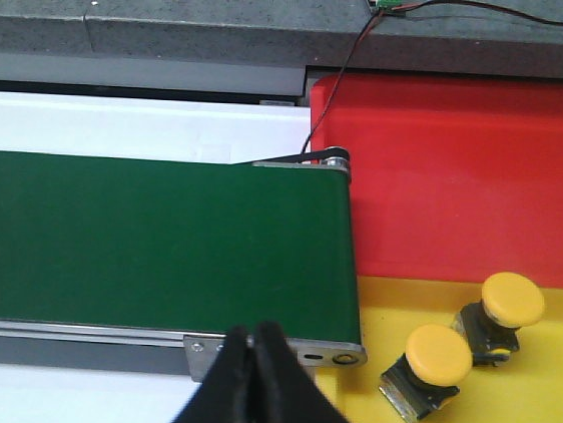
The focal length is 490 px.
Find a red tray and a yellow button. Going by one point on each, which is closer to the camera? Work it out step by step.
Red tray: at (462, 162), depth ≈ 50.0 cm
Yellow button: at (437, 353), depth ≈ 29.3 cm
Comparison: 29.3 < 50.0
Answer: yellow button
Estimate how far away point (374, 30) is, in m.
0.476
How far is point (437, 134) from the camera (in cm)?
52.5
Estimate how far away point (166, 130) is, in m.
0.533
